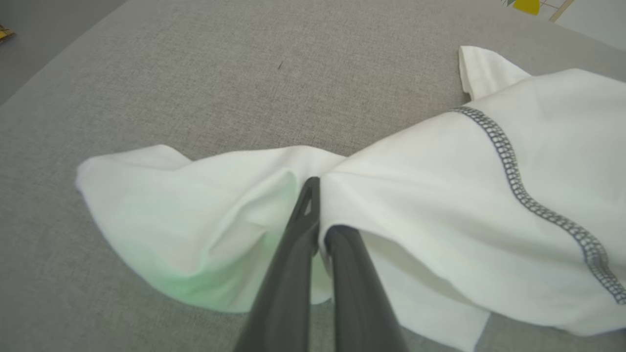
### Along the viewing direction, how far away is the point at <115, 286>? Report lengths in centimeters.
approximately 12.0 cm

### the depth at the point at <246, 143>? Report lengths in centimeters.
approximately 15.4 cm

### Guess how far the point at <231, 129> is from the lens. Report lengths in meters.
approximately 0.158 m

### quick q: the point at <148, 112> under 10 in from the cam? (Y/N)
Y

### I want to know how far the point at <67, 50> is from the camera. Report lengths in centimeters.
approximately 19.4 cm

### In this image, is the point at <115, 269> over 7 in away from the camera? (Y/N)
N

